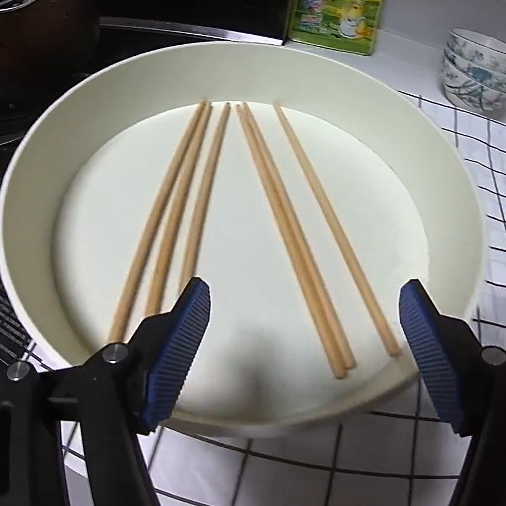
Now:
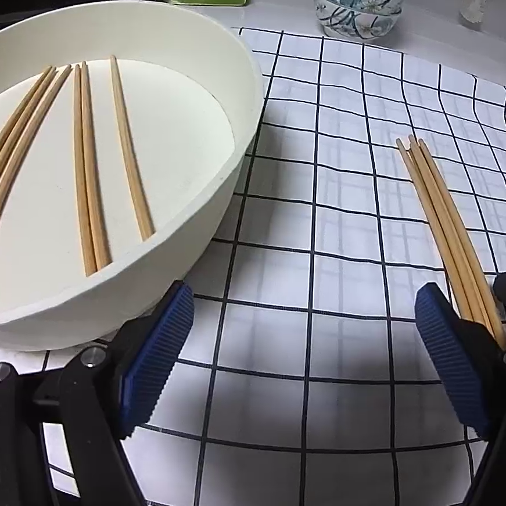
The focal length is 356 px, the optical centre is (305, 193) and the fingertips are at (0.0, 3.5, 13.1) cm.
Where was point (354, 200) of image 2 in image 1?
[499, 274]
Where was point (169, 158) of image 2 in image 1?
[370, 228]
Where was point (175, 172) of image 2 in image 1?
[380, 244]
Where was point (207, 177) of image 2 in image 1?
[408, 253]
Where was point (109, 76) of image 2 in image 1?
[278, 124]
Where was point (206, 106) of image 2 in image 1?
[384, 175]
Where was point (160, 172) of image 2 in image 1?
[367, 242]
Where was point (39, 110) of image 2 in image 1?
[209, 148]
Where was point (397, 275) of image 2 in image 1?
out of view
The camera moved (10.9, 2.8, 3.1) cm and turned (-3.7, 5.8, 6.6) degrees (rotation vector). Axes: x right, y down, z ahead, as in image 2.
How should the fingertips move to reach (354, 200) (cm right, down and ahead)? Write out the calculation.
Match in image 1: (499, 274)
Lens distortion: too large to triangulate
Estimated depth ≈ 25.6 cm
Right of the camera = (x − centre x) × depth ÷ focal length = (354 − 305) × 25.6 ÷ 356 = 3.5 cm
Down from the camera = (y − centre y) × depth ÷ focal length = (200 − 193) × 25.6 ÷ 356 = 0.5 cm
Offset = (right, down, depth) − fingertips = (3.5, 0.5, 25.6) − (0.0, 3.5, 13.1) = (3.5, -3.0, 12.5) cm
Between the fingers? no
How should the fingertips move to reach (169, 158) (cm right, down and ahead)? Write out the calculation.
Match in image 1: (370, 228)
Lens distortion: small
Corrected for the turn = (370, 228) rotated by (3.7, -5.8, -6.6) degrees = (335, 199)
Parallax in x = 335 − 169 = 166 px
Pixels from centre = 335 − 305 = 30 px
Depth = (focal length × move right − pixels from centre × move ahead) ÷ parallax = (356 × 10.9 − 30 × 3.1) ÷ 166 = (3880.4 − 93) ÷ 166 = 3787.4 ÷ 166 = 22.8 cm
Right of the camera ≈ -9.2 cm
Down from the camera ≈ -2.4 cm
Offset = (right, down, depth) − fingertips = (-9.2, -2.4, 22.8) − (0.0, 3.5, 13.1) = (-9.2, -5.9, 9.7) cm
Between the fingers? no
